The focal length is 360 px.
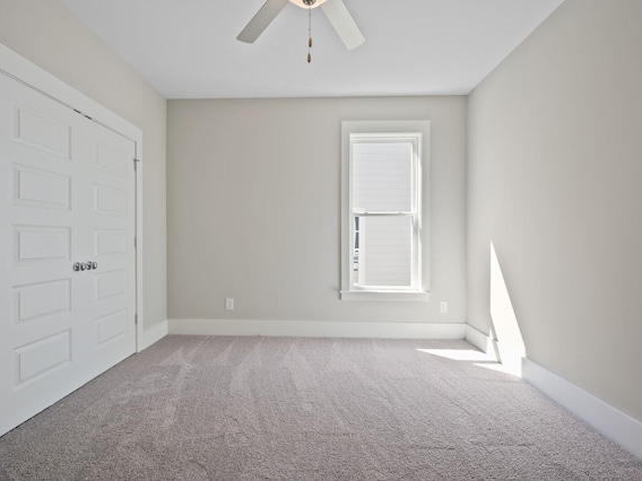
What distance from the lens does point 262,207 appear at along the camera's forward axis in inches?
161

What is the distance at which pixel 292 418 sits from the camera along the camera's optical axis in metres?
2.23

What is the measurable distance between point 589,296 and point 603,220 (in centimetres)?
47

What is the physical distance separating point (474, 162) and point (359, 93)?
1.43 metres

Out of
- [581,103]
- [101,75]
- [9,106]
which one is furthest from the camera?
[101,75]

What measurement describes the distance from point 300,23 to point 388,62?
3.23 feet

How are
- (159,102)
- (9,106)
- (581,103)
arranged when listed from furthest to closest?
(159,102) → (581,103) → (9,106)

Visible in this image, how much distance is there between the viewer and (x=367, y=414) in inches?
90.4

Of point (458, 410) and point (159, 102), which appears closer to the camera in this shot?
point (458, 410)

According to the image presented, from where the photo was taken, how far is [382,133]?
13.4 feet

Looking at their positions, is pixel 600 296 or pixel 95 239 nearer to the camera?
pixel 600 296

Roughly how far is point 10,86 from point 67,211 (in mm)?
812

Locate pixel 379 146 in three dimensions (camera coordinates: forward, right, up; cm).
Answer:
(417, 66, 108)

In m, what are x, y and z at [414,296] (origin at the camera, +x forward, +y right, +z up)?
(4.08, 1.04, -0.62)

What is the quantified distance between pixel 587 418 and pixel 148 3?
12.8 feet

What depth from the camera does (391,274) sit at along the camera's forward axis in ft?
13.7

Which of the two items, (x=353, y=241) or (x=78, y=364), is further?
(x=353, y=241)

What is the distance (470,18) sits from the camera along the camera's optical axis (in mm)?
2667

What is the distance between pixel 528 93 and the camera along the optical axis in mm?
2918

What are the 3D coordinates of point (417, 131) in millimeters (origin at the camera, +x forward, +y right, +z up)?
(4080, 1072, 1217)

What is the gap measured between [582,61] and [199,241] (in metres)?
3.69

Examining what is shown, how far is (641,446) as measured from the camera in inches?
75.4

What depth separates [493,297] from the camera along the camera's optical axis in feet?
11.5
